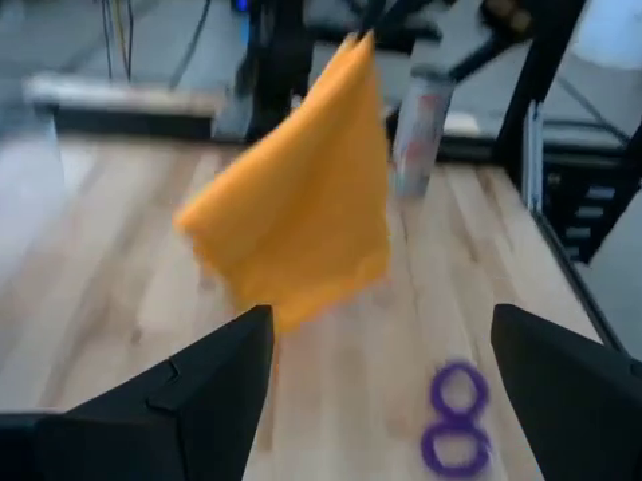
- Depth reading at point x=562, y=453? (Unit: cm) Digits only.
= 8
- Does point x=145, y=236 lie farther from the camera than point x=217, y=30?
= no
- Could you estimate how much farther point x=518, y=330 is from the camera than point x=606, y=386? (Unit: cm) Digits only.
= 3
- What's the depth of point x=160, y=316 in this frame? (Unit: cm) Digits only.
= 41
